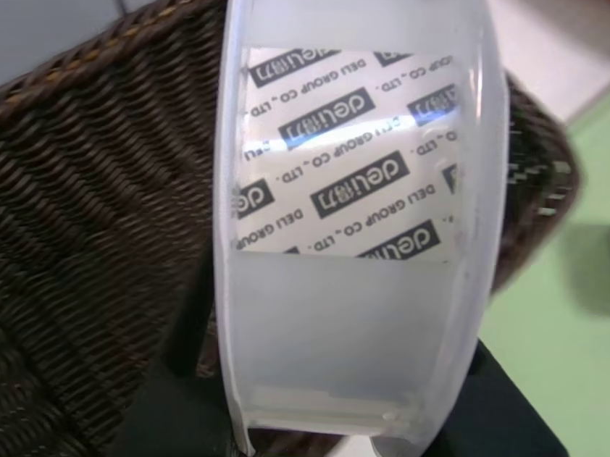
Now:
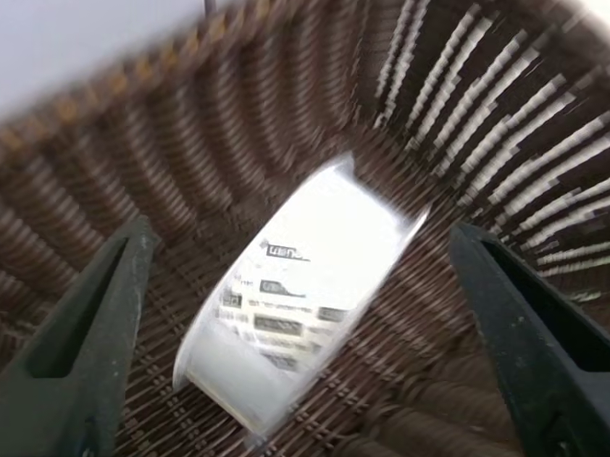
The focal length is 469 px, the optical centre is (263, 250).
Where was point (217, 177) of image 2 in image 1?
[152, 151]
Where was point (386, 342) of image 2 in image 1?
hidden
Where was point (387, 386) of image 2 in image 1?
hidden
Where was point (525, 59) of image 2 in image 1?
hidden
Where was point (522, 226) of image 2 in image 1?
hidden
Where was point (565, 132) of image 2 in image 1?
hidden
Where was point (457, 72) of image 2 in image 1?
hidden
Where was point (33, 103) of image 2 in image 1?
out of view
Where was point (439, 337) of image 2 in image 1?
hidden
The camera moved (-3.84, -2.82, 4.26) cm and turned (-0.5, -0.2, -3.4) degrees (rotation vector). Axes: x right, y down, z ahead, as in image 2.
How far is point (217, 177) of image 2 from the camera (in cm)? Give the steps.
Match in image 1: (152, 151)
Lens distortion: small
Corrected for the turn = (152, 151) rotated by (0.5, 0.2, 3.4) degrees = (160, 140)
Disparity in x = 160 - 217 = -57 px
Pixels from centre = 160 - 263 = -103 px
Depth = (focal length × move right - pixels from centre × move ahead) / disparity = (469 × (-3.84) - (-103) × 4.26) / (-57) = (-1800.96 - (-438.78)) / (-57) = -1362.18 / (-57) = 23.9 cm
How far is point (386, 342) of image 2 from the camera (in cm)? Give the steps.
Match in image 1: hidden, so can't triangulate
Depth ≈ 23.8 cm
